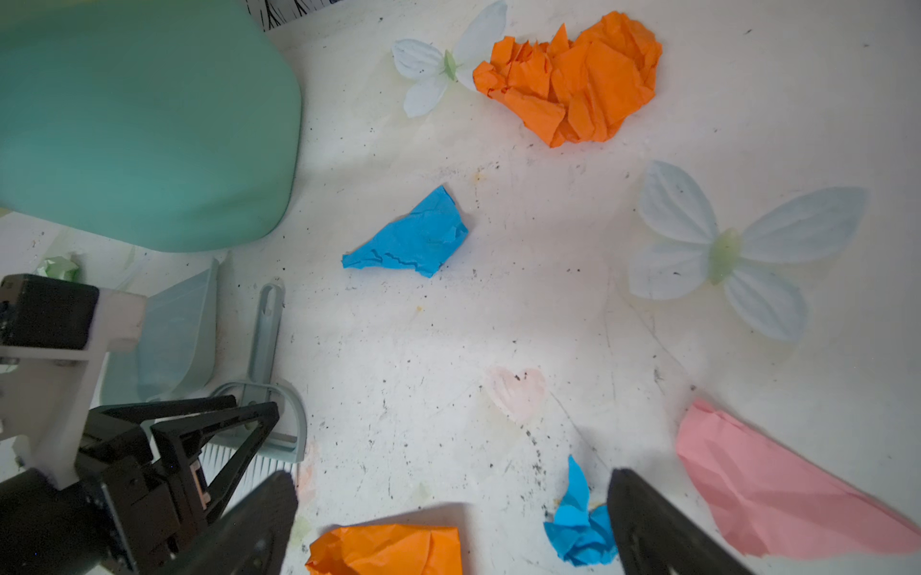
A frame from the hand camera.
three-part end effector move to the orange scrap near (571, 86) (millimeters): 84 right / 112 up / 194 forward
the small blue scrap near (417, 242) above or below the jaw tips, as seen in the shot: above
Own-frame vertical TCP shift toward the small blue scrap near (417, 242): up
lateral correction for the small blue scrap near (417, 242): left
